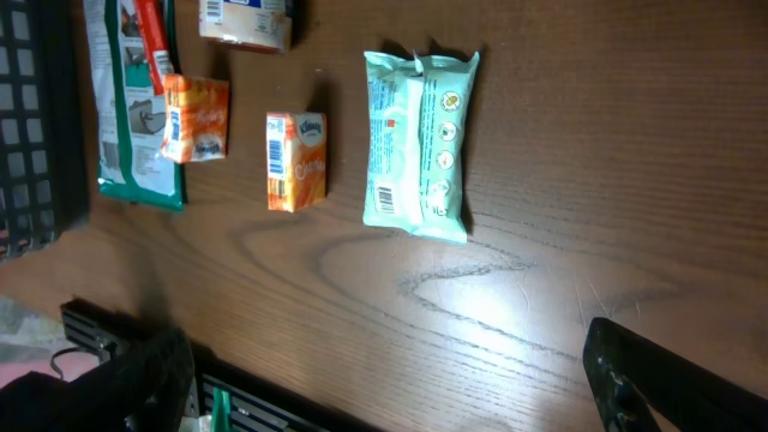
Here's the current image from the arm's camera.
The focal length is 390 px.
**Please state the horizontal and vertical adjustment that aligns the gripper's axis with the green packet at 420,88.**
You'd move 1.0 in to the right and 1.6 in up.

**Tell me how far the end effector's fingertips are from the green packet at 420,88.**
Something like 7.9 in.

